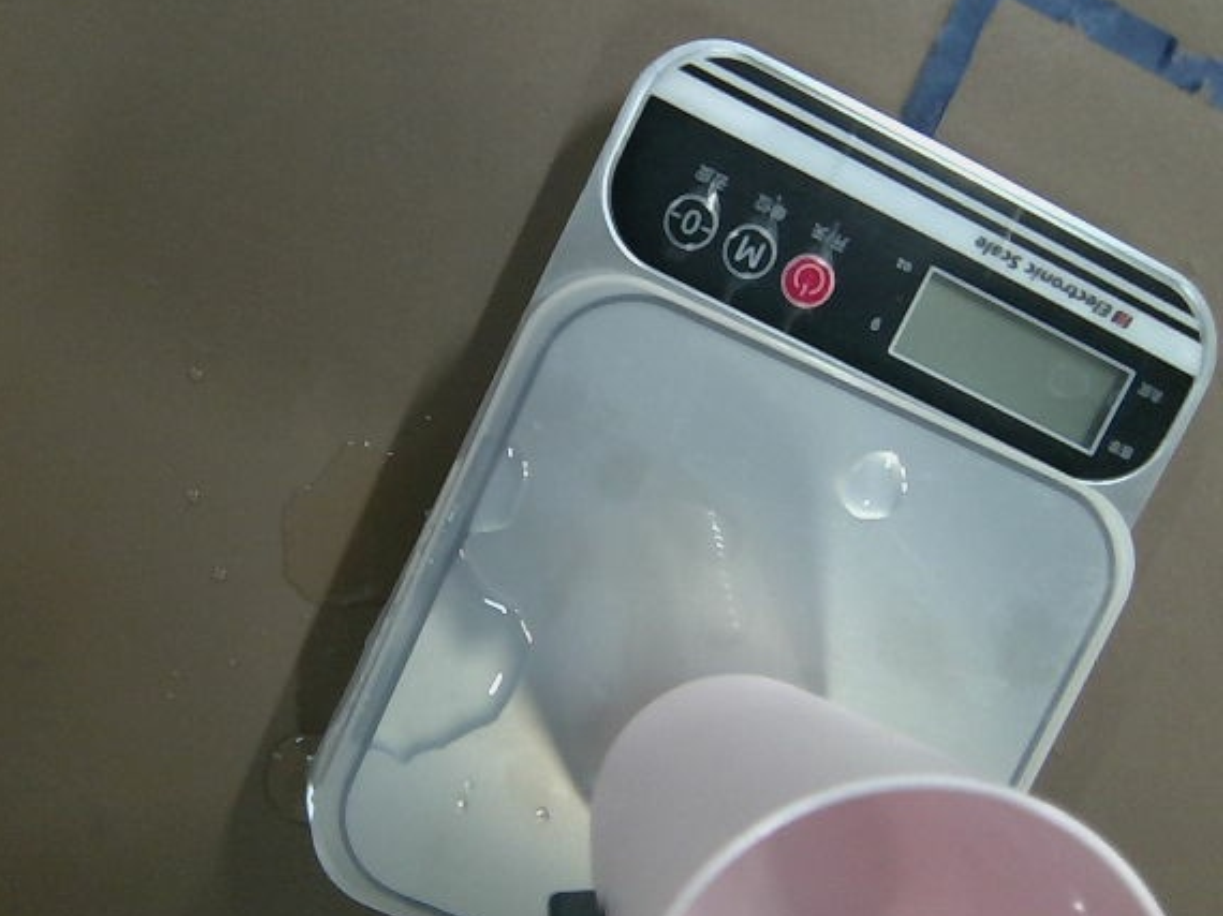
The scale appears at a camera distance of 21.0 cm.
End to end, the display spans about 5.3 cm.
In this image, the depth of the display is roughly 22.3 cm.
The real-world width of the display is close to 2.0 cm.
